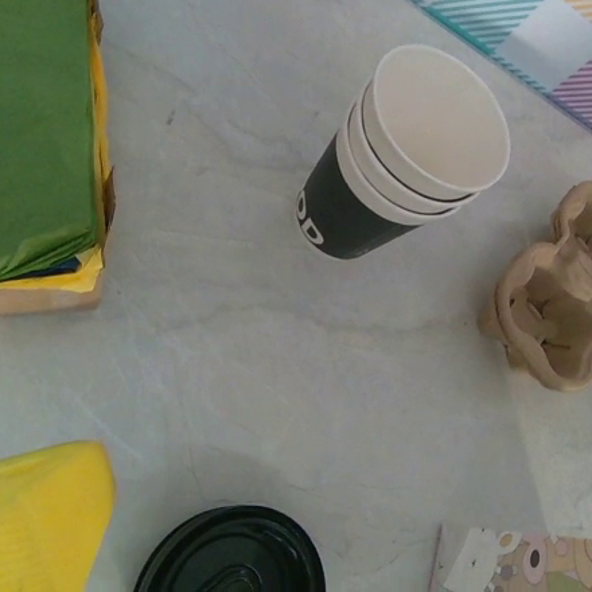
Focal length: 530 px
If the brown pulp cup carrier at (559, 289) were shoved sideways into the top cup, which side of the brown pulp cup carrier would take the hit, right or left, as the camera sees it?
left

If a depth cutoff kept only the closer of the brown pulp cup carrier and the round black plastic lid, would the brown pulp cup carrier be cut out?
yes

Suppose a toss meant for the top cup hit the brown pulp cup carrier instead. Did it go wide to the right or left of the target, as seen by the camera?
right

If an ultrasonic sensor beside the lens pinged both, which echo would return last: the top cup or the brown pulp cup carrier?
the brown pulp cup carrier

